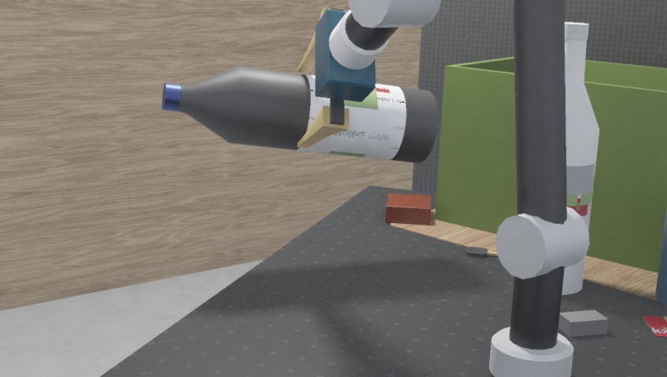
Query: Estimate how far from the lens the bottle at pixel (x=293, y=111) is.
Result: 1.011m.
Query: Checking: how far is the block at pixel (x=583, y=323) from my camera right now?
Result: 0.921m.
Query: What distance is the surface at (x=641, y=81) from the camera at?
Result: 1.340m.
Query: The key at pixel (x=479, y=251) is how far from the box at pixel (x=408, y=209)?
Result: 0.150m.
Query: Is it more than 0.8m from the camera to the surface at (x=506, y=75)?
Result: Yes.
Query: Measure how far the block at pixel (x=583, y=323) and the surface at (x=20, y=338) are from each other.
Result: 2.568m.
